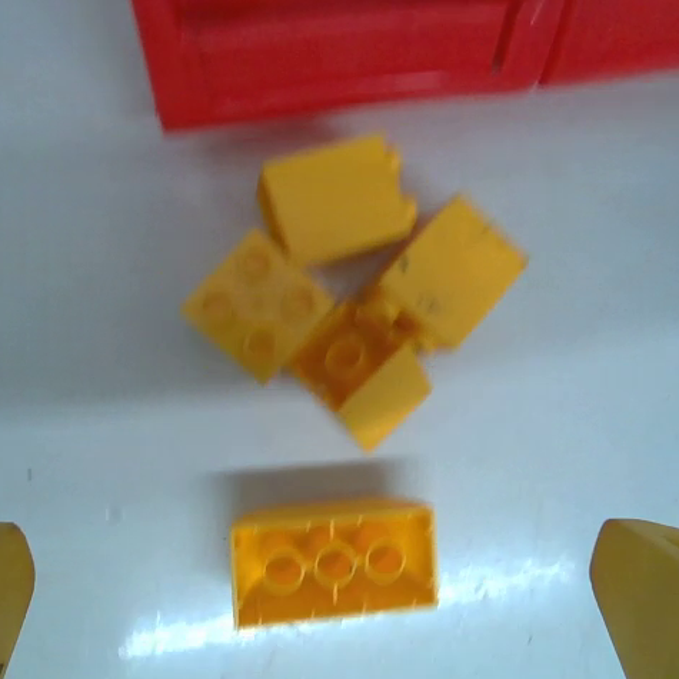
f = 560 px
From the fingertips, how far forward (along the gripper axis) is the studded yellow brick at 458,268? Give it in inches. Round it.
4 in.

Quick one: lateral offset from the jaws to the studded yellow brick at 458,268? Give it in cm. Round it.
Right: 5 cm.

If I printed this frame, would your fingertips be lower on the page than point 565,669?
No.

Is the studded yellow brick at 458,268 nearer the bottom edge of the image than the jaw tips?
No.

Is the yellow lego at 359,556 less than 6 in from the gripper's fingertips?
Yes.

